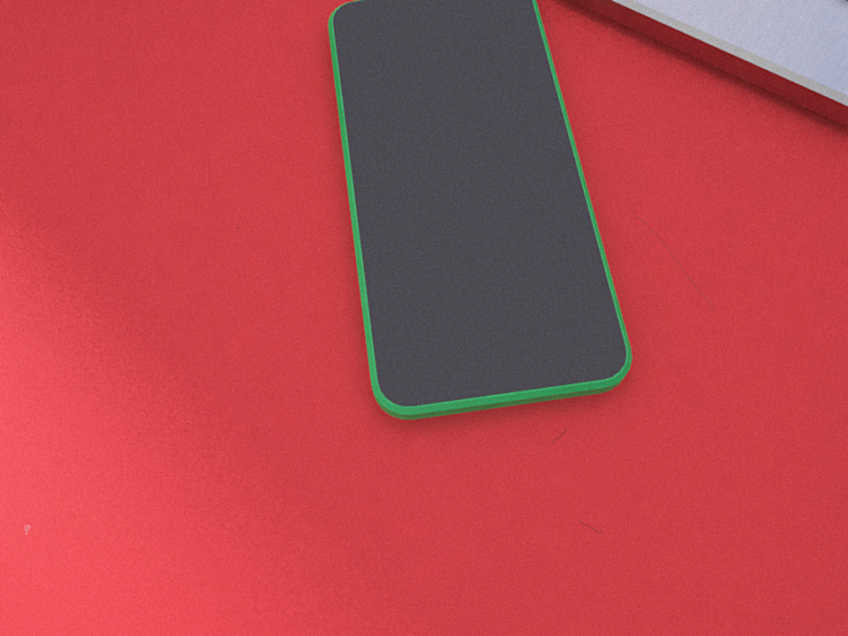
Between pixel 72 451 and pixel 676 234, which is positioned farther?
pixel 676 234

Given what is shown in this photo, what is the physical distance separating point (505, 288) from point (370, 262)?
0.138 ft

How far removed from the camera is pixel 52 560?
0.206 meters

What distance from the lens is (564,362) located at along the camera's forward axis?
0.220m

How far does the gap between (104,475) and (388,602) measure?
0.289 feet

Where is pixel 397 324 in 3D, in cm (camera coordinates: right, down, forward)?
(-0.8, 0.2, 22.5)

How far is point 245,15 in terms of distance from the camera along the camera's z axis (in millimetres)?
285

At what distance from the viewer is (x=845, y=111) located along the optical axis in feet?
0.831

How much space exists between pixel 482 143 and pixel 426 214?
33mm

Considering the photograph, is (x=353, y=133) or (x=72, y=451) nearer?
(x=72, y=451)

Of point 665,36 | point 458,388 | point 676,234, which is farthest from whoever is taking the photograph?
point 665,36

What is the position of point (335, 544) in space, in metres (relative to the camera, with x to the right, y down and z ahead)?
(-0.024, 0.062, 0.208)

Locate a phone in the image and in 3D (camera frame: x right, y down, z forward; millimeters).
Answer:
(469, 210), at (14, -34, 241)

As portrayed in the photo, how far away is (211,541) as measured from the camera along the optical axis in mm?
208

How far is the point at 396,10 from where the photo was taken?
0.902ft

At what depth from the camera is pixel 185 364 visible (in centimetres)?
22.9

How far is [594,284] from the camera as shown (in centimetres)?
23.0

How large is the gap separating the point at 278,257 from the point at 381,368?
54mm
